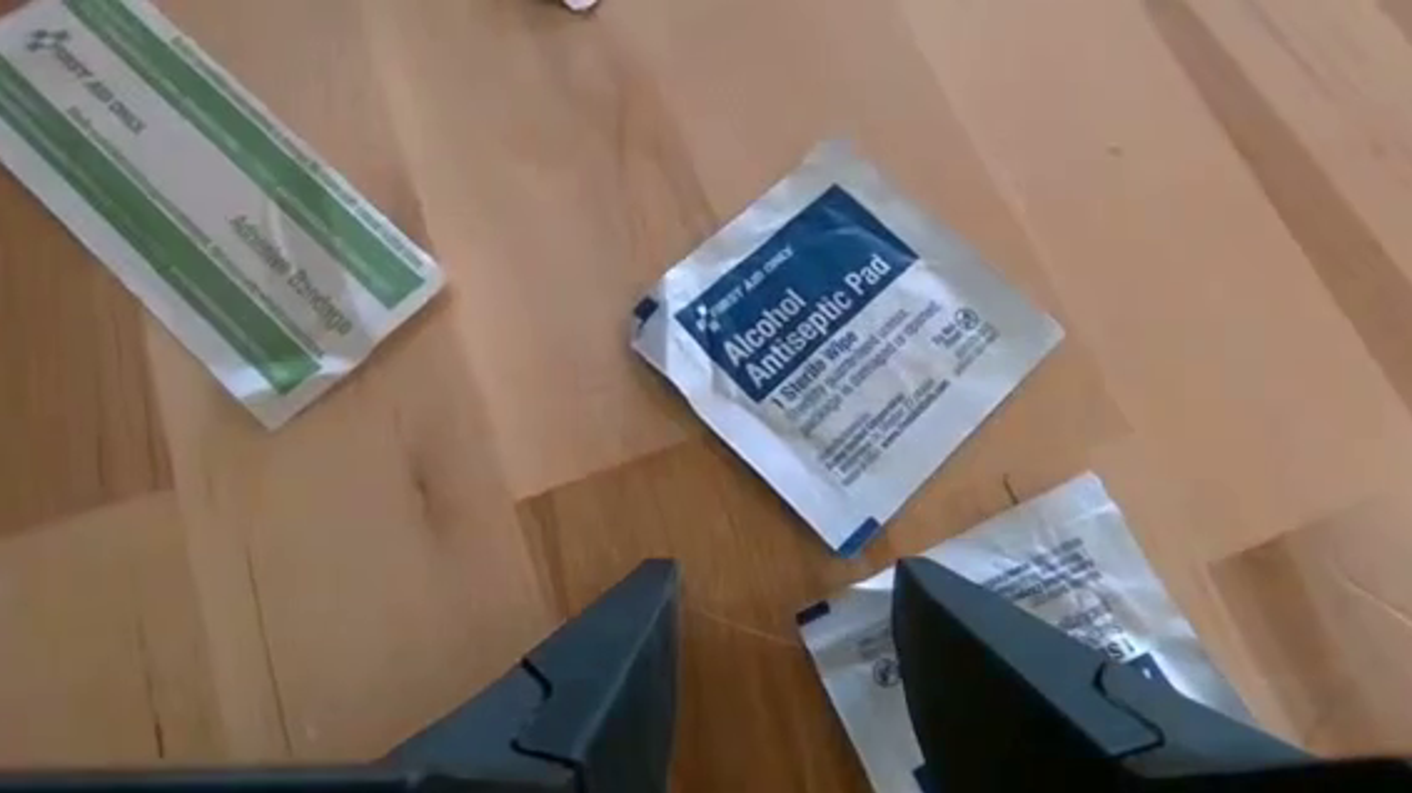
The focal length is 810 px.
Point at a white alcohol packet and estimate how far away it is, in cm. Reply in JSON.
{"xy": [836, 332], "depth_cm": 12.7}
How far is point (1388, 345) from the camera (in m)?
0.13
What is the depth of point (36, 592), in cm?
10.9
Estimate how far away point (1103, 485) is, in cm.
12.2
